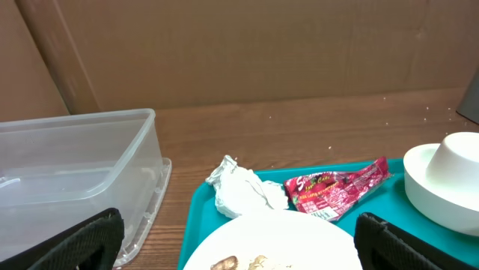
Suppose two grippers wait at opposite side edges of the image. Which one, right or left, has the shorter reach to the teal tray at (386,202)?
Options: right | left
right
To drag the red wrapper at (325,193) toward the middle of the image, which side of it do you hold, right or left?
Options: left | right
left
